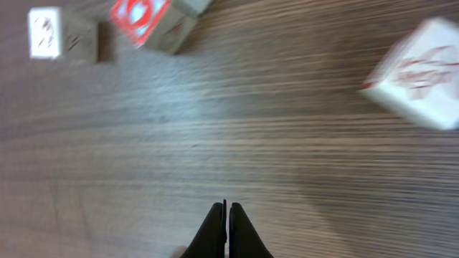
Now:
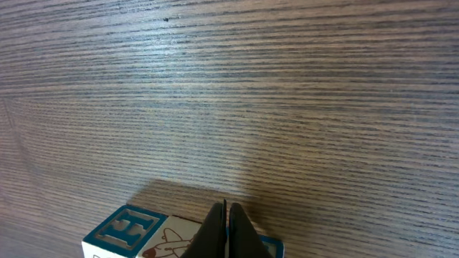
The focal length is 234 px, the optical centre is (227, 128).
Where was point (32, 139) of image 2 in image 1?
[95, 216]
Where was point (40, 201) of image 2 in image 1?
out of view
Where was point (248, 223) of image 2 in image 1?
on the gripper
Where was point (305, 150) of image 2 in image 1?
[286, 225]
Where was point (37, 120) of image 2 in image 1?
[101, 202]
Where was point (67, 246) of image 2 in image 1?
out of view
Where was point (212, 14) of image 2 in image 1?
[221, 143]
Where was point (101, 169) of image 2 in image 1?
[146, 239]
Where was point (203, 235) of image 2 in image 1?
on the gripper
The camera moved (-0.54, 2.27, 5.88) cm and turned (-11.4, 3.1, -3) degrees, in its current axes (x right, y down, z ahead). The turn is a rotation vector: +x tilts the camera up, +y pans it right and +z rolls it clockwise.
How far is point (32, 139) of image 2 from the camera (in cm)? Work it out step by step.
Same point in image 1: (95, 216)
Lens distortion: small
Without the rotation = (95, 216) rotated by (11.4, -3.1, 3) degrees = (82, 161)
Parallax in x = 82 - 32 = 50 px
Pixels from centre = 82 - 227 = -145 px
Depth = (focal length × move right - pixels from centre × move ahead) / parallax = (234 × (-0.54) - (-145) × 5.88) / 50 = (-126.36 - (-852.6)) / 50 = 726.24 / 50 = 14.5 cm
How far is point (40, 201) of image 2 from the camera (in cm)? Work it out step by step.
Same point in image 1: out of view, so can't triangulate
Depth by eye ≈ 16.0 cm
